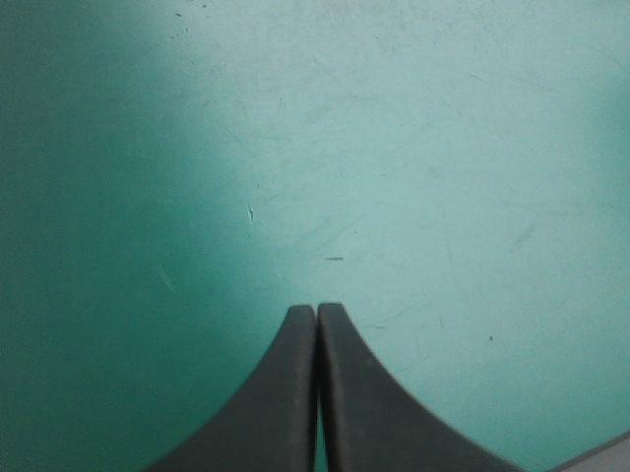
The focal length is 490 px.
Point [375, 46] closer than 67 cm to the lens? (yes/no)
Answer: yes
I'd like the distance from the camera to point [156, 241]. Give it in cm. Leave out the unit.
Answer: 25.3
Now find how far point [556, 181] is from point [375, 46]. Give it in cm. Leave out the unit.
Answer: 12.7
